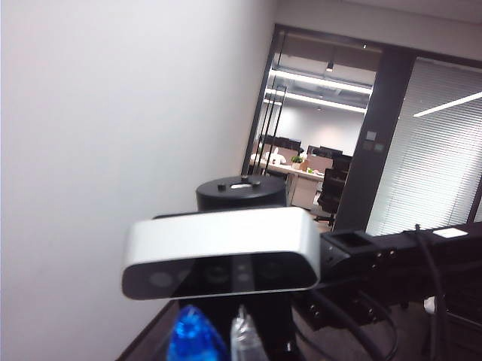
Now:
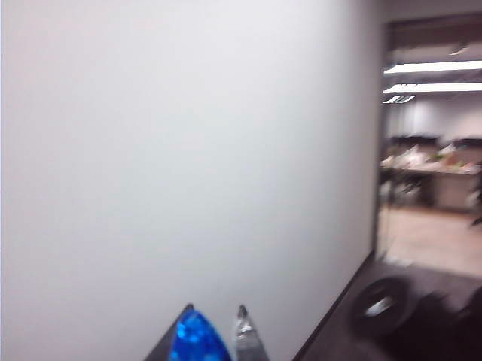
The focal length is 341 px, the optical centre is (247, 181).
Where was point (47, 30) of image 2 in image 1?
out of view
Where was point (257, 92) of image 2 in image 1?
[130, 52]
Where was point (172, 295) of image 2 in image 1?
out of view
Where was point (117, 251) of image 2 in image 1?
out of view
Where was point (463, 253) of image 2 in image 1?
hidden
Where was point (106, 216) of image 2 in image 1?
out of view
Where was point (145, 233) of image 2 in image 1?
out of view
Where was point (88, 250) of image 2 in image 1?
out of view
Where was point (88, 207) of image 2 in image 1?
out of view
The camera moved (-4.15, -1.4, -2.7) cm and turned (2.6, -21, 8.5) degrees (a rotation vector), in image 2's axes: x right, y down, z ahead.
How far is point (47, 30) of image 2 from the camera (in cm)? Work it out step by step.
In image 1: out of view, so can't triangulate
Estimated depth: about 56.5 cm
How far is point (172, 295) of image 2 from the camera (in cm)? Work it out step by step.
In image 1: out of view, so can't triangulate
Estimated depth: about 89.9 cm
